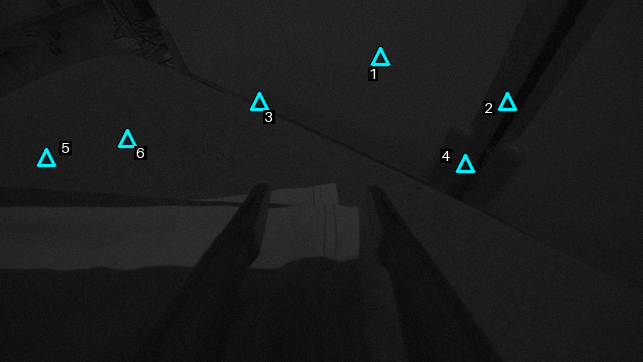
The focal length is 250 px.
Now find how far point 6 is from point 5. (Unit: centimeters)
7.7 cm.
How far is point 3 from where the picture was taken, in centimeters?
72.7 cm.
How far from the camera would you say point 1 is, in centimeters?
40.2 cm.
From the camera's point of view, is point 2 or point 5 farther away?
Point 2.
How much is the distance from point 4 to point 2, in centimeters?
11.6 cm.
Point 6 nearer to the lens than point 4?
Yep.
